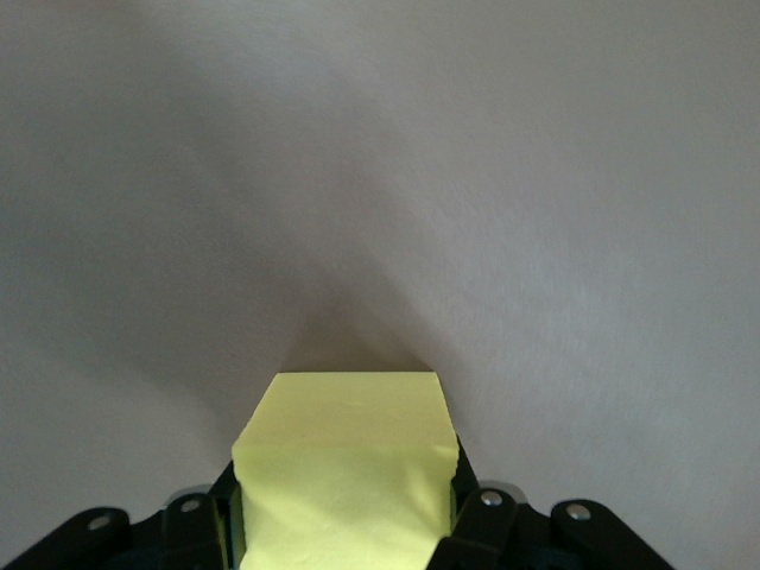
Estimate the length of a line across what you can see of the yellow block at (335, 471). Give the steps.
Real size ≈ 5.9 cm
Edges: (235, 471), (454, 471)
Size in pixels = 454 - 235 = 219 px
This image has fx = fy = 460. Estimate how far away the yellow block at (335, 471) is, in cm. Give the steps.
Depth = focal length * real size / size in pixels = 460 * 5.9 / 219 = 12.4 cm
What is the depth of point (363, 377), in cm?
17.3
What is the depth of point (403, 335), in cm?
17.9
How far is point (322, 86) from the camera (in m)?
0.166
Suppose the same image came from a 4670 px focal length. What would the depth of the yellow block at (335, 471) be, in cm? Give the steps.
Depth = focal length * real size / size in pixels = 4670 * 5.9 / 219 = 125.8 cm
